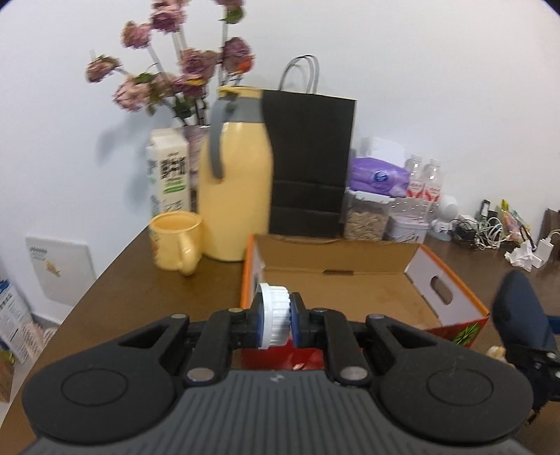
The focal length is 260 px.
Camera distance of pixel (317,108) in centimetres? Tell me briefly.
Somewhere near 50.4 cm.
Does the camera see pixel (136,128) from a shorter distance than pixel (337,420)? Write 1 for yes and 0 for no.
0
Need depth of pixel (189,28) from the camera. Report lengths in centimetres. Answer in a sentence.
It's about 49.9 cm away.
Check whether the distance from the camera to pixel (455,223) is below 100 cm. Write 1 for yes and 0 for no.
1
What's the depth to pixel (348,87) in centimetres? Answer in a sentence.
Its depth is about 57.5 cm.
Estimate the distance from the camera to pixel (321,174). Report lengths in centimetres. Answer in a sentence.
The depth is 56.1 cm.
